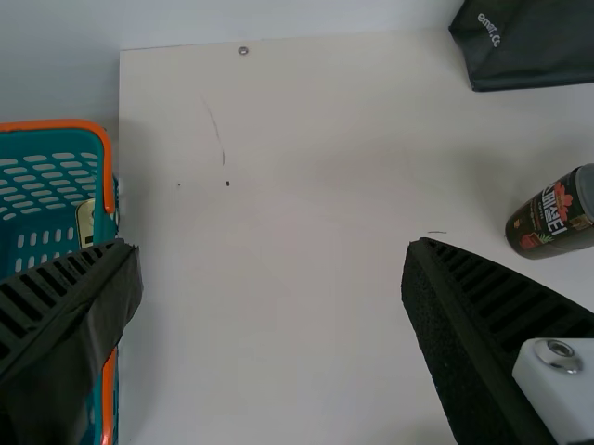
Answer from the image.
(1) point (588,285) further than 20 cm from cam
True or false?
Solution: true
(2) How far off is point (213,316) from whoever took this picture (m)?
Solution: Around 0.381 m.
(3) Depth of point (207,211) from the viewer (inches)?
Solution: Point (207,211) sits about 16.6 in away.
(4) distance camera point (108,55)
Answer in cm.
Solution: Close to 49.5 cm.
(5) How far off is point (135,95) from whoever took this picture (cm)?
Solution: Close to 47.2 cm.
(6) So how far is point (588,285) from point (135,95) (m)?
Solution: Around 0.607 m.
